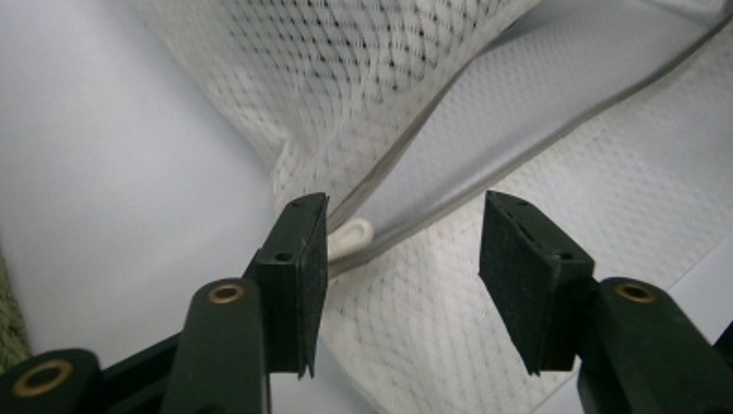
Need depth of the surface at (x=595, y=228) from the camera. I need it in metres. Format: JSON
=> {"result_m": 0.19}
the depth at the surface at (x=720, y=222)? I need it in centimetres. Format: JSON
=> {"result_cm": 19}
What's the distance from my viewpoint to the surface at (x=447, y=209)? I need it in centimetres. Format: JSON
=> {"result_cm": 19}
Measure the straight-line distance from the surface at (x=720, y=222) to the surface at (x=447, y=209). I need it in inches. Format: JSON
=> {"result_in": 5}
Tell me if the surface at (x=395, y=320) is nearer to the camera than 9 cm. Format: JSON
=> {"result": false}
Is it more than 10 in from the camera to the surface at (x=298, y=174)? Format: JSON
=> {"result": false}
